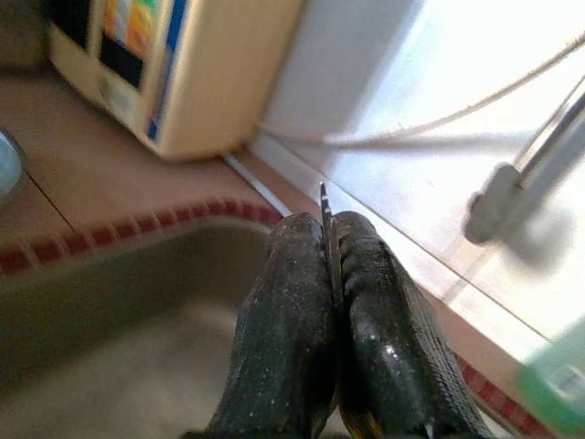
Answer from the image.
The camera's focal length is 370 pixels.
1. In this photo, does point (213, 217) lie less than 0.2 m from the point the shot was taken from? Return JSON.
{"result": false}
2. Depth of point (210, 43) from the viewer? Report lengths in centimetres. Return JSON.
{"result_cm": 32.0}
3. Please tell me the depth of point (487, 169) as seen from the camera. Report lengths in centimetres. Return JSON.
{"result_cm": 34.1}
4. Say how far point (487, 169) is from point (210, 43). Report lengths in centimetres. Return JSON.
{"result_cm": 27.7}
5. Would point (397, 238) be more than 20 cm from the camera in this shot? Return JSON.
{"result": true}
